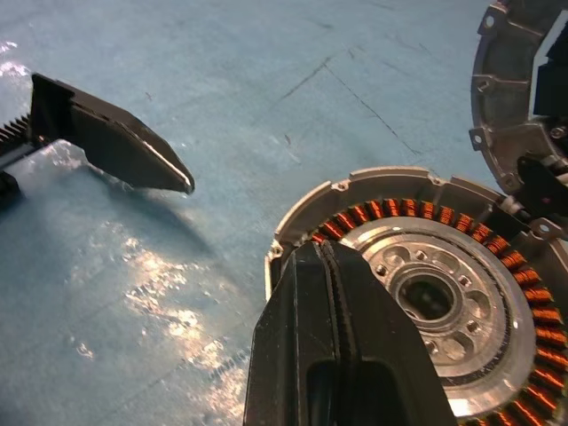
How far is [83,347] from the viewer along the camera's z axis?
0.120 m

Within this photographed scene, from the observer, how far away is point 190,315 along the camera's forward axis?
127mm

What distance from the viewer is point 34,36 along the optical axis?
0.799 ft

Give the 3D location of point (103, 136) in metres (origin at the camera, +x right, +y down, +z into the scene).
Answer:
(-0.072, -0.032, 0.143)

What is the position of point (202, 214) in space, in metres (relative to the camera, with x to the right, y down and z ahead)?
(-0.034, 0.000, 0.155)

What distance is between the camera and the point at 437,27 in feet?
0.870

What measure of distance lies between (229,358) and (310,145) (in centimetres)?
11.1

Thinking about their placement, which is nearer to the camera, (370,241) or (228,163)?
(370,241)

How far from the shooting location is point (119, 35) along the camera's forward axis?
0.248 metres

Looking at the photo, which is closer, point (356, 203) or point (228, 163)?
point (356, 203)

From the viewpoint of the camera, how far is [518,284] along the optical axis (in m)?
0.108

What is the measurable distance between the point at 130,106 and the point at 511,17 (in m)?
0.181

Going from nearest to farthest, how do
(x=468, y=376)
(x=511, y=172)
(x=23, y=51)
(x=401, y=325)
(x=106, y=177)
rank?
(x=401, y=325) < (x=468, y=376) < (x=511, y=172) < (x=106, y=177) < (x=23, y=51)

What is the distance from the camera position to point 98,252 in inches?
5.59

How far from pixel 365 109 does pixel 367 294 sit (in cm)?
15.3

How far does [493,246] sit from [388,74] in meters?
0.148

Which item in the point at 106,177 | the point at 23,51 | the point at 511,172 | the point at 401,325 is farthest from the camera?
the point at 23,51

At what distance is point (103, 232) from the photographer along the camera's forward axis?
0.485 feet

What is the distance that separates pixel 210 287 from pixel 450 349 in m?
0.083

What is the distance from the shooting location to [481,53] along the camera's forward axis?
0.108m

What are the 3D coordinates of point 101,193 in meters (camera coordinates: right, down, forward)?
(-0.082, -0.010, 0.161)

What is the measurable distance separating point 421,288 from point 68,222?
0.143 m
